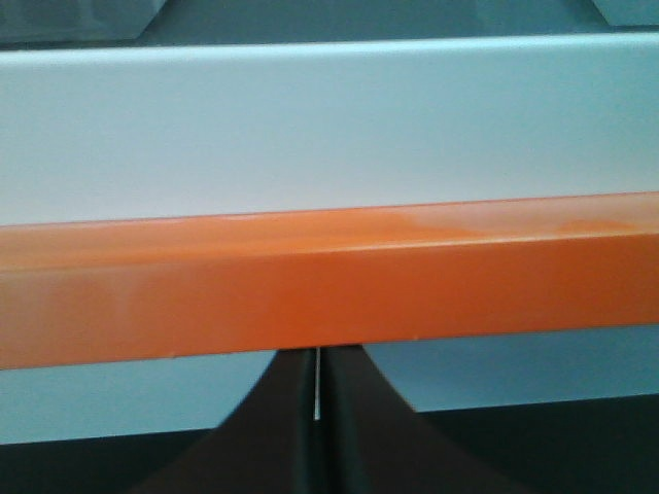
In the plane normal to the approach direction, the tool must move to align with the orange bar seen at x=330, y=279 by 0.002 m to the right and 0.025 m up.
